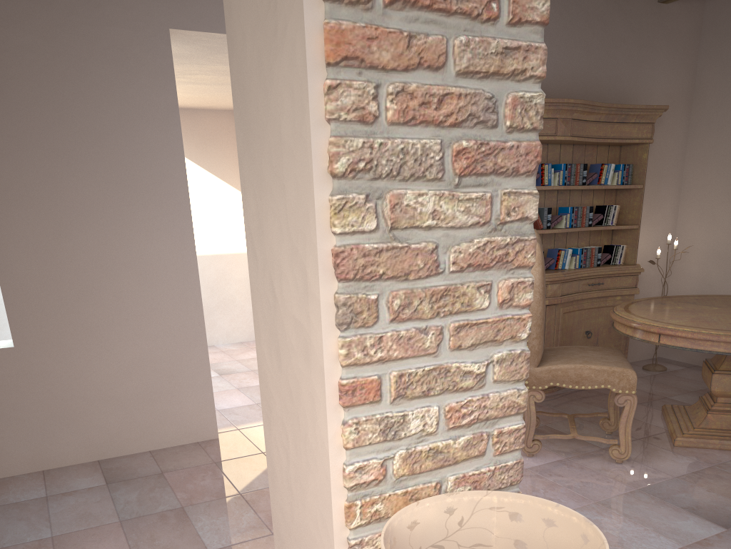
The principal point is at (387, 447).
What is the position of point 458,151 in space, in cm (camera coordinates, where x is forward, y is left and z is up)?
(111, -12, 51)

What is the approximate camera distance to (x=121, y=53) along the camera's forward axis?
128 inches

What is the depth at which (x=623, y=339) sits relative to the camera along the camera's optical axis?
17.0 ft

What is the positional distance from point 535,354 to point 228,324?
14.0 feet

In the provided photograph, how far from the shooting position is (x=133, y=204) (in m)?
3.49

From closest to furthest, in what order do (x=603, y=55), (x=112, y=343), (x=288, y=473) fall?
(x=288, y=473), (x=112, y=343), (x=603, y=55)

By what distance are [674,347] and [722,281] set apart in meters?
2.38

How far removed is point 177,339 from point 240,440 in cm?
72

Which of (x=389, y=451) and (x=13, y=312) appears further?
(x=13, y=312)

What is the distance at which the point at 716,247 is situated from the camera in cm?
525

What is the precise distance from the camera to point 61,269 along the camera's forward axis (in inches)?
134

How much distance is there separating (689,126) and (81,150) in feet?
15.1

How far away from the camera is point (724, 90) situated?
4956mm

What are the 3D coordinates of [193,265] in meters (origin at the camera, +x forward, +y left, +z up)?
(3.73, 1.12, 1.05)

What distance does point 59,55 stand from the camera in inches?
124

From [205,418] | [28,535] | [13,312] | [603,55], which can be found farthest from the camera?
[603,55]

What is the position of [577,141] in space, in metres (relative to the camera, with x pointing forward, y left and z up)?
(4.48, -1.32, 2.11)

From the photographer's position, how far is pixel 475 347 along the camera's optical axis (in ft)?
4.12

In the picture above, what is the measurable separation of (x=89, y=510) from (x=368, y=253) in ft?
8.57

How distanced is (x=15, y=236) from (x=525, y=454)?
116 inches

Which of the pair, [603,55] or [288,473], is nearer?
[288,473]

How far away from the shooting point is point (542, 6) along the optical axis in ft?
3.61

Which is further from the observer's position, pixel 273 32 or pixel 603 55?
pixel 603 55
